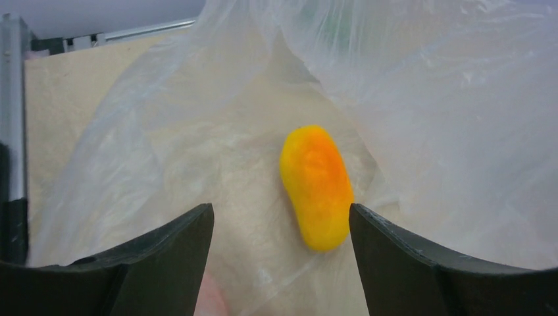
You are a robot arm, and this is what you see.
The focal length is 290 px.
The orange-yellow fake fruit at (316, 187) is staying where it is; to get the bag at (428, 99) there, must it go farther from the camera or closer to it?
closer

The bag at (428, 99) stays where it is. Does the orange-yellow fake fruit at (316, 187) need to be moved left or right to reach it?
right

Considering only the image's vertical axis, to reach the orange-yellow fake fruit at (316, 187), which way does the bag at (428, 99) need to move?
down

